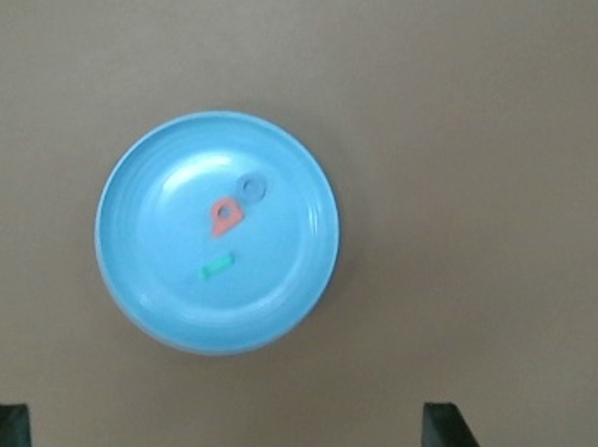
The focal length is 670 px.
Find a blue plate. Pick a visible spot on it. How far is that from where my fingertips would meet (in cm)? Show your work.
Where the fingertips would meet: pixel (229, 417), depth ≈ 16.4 cm
Blue plate: pixel (218, 211), depth ≈ 55.6 cm
Forward = object depth - fingertip depth = 55.6 - 16.4 = 39.2 cm
Right of the fingertips ≈ -3.3 cm
Down from the fingertips ≈ -2.5 cm
Total distance = √(forward² + right² + down²) = √(39.2² + (-3.3)² + (-2.5)²) = 39.4 cm
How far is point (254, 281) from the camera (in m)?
0.558
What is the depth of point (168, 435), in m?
0.573
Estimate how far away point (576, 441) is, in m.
0.585
